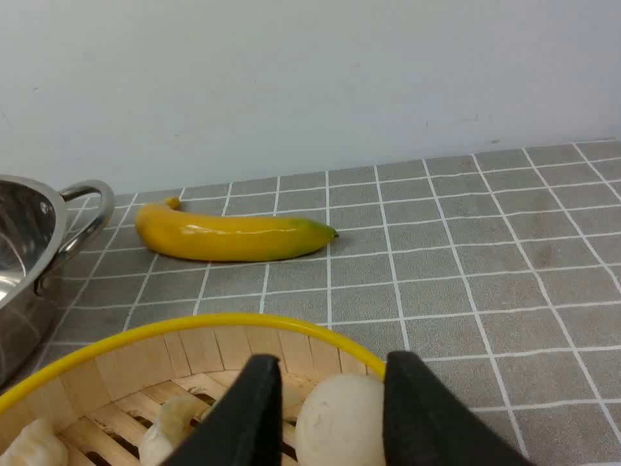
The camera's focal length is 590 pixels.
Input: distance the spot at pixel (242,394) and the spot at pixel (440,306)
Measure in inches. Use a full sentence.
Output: The real-world distance between the spot at pixel (242,394) and the spot at pixel (440,306) is approximately 12.1 inches.
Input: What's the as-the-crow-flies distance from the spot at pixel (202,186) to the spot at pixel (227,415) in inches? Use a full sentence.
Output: The spot at pixel (227,415) lies at a distance from the spot at pixel (202,186) of about 20.8 inches.
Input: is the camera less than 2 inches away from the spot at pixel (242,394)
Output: No.
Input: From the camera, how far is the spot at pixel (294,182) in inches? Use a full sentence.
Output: The distance from the camera to the spot at pixel (294,182) is 23.1 inches.
